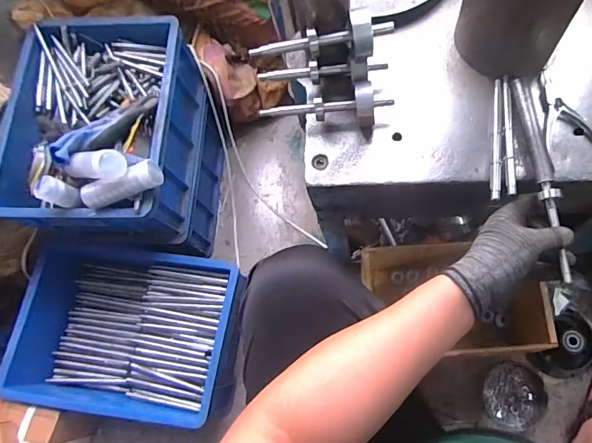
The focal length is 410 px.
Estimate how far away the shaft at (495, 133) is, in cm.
50.8
